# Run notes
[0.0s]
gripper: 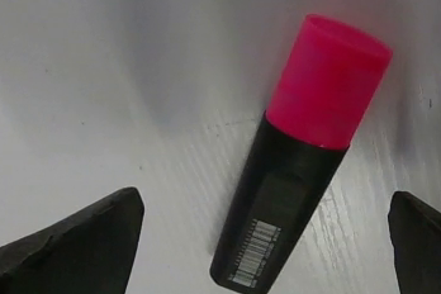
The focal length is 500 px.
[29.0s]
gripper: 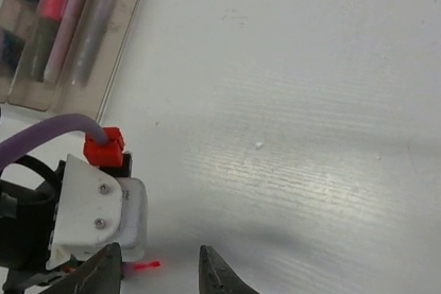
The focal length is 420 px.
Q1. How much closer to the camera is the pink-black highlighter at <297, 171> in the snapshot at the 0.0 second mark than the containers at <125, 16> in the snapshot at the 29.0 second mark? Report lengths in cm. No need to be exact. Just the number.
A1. 29

